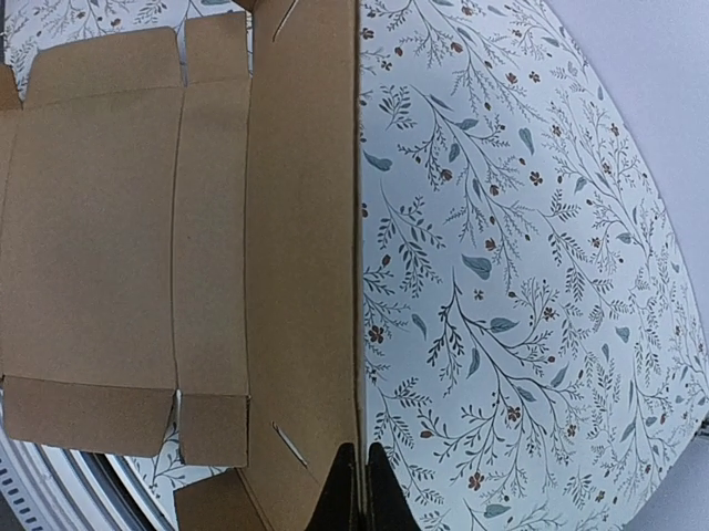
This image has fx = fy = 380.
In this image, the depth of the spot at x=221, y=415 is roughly 24.8 centimeters.
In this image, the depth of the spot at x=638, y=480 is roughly 35.7 centimeters.
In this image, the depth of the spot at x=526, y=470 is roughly 32.3 centimeters.
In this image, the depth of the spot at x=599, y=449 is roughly 34.6 centimeters.
